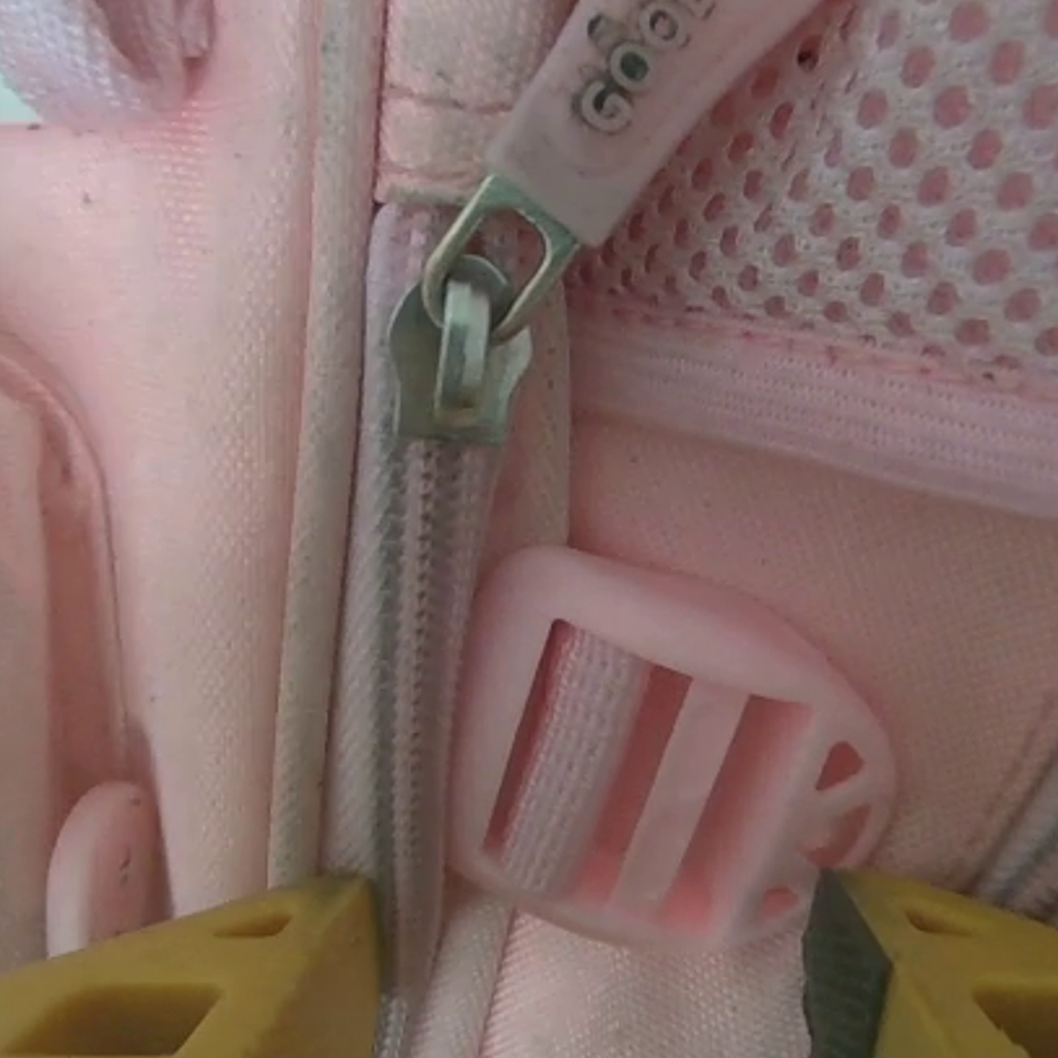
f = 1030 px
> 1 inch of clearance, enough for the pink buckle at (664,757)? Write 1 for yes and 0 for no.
0
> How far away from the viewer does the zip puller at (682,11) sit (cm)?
7.0 centimeters
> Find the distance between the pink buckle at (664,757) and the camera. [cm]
9.0 centimeters
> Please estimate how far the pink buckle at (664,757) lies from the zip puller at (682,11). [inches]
2.3 inches
